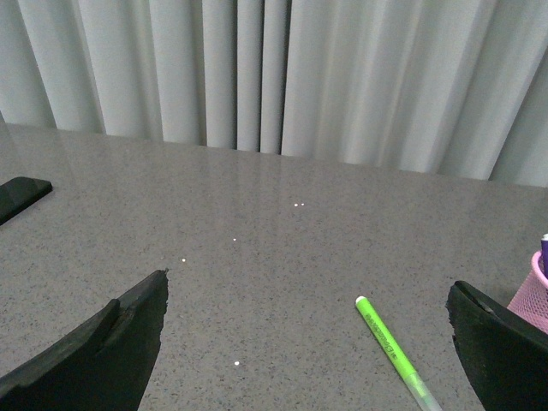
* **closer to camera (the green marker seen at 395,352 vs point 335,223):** green marker seen at 395,352
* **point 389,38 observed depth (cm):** 59
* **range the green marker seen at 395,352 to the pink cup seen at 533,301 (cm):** 15
